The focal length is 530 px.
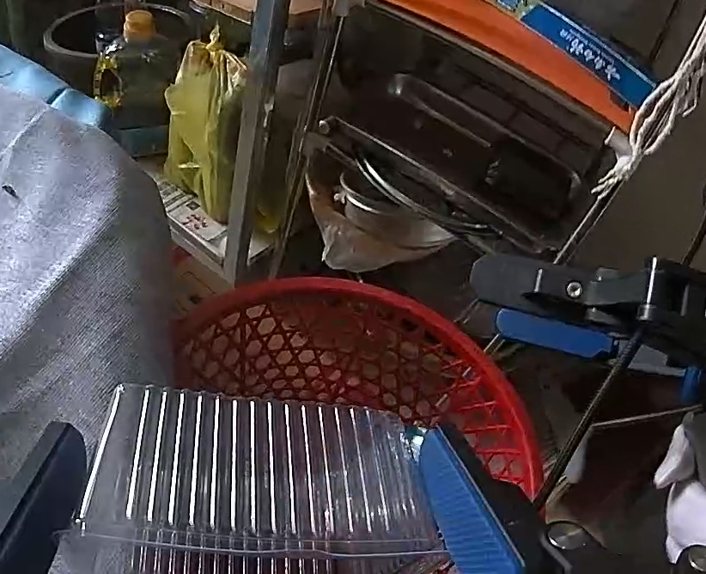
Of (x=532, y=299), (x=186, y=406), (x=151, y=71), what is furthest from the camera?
(x=151, y=71)

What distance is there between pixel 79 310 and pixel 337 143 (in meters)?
0.45

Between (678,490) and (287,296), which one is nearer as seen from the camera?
(678,490)

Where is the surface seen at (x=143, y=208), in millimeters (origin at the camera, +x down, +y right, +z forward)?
(-41, -106, 252)

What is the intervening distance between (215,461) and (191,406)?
1.8cm

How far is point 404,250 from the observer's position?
0.69m

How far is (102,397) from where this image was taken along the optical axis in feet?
0.61

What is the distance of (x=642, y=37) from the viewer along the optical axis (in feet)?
1.98

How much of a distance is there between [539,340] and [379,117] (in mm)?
449

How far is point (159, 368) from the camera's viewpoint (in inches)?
8.38

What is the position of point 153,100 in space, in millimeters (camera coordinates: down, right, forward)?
(-305, -313, 771)

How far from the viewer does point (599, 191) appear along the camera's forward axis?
0.44 metres

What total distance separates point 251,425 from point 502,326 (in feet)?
0.54

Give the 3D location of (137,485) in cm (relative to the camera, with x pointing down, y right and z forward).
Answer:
(4.3, -4.5, 10.0)

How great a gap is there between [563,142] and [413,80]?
28.8 centimetres

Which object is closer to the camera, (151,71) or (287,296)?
(287,296)

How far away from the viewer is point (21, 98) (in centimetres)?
26.2

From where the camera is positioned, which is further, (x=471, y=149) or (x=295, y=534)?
(x=471, y=149)

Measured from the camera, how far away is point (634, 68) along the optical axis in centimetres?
44.4

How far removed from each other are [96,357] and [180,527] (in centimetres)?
12.4

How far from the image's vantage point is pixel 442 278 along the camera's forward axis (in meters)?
0.79

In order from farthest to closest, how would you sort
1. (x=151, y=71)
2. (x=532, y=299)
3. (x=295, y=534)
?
(x=151, y=71)
(x=532, y=299)
(x=295, y=534)

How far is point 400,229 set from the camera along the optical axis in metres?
0.67
